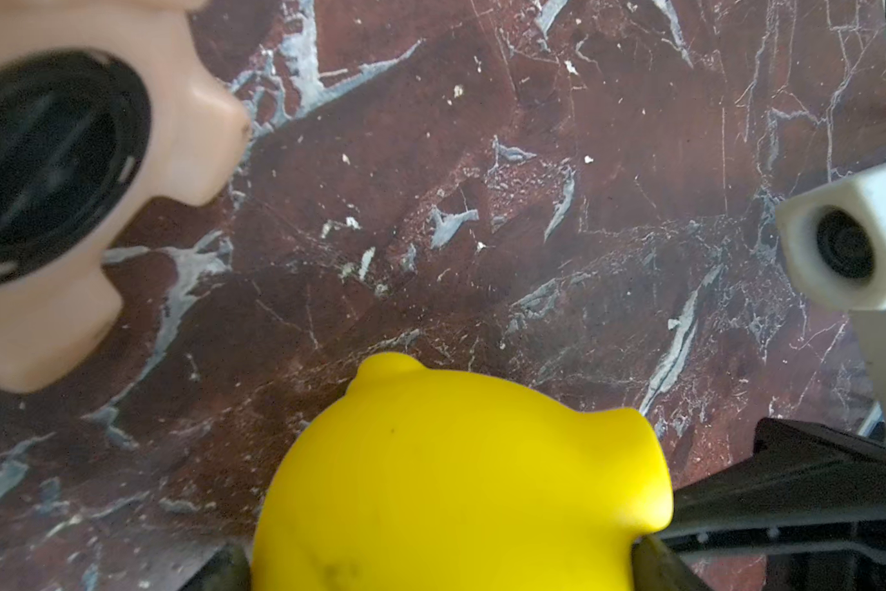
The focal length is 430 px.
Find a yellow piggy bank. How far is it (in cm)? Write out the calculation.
Location: (459, 504)
Edge pixels: (260, 521), (629, 555)
Apparent span = sqrt((629 - 260)**2 + (555 - 521)**2) = 371 px
True span ~ 7.7 cm
Depth = focal length * true span / apparent span = 430 * 7.7 / 371 = 8.9 cm
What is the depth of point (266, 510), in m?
0.10
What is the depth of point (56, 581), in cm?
12.3
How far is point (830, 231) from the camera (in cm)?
11.9
